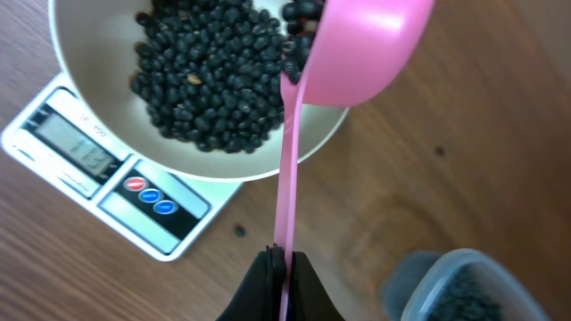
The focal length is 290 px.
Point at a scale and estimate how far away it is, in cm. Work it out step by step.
Location: (159, 206)
Opposite edges: (26, 106), (206, 226)
Span in the image = √((206 − 26)² + (226 − 106)²) = 216 px
Actual span ≈ 15.4 cm
Depth = focal length × actual span ÷ span in the image = 290 × 15.4 ÷ 216 = 20.7 cm
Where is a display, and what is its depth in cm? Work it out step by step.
Location: (56, 130)
Opposite edges: (67, 155), (83, 134)
Span in the image = √((83 − 67)² + (155 − 134)²) = 26 px
Actual span ≈ 1.9 cm
Depth = focal length × actual span ÷ span in the image = 290 × 1.9 ÷ 26 = 21.2 cm
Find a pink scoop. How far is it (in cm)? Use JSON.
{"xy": [369, 32], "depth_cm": 10.2}
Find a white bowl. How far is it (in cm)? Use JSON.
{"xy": [95, 30], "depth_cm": 16.6}
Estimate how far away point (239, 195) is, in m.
0.265
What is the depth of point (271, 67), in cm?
21.4
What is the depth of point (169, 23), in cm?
19.9
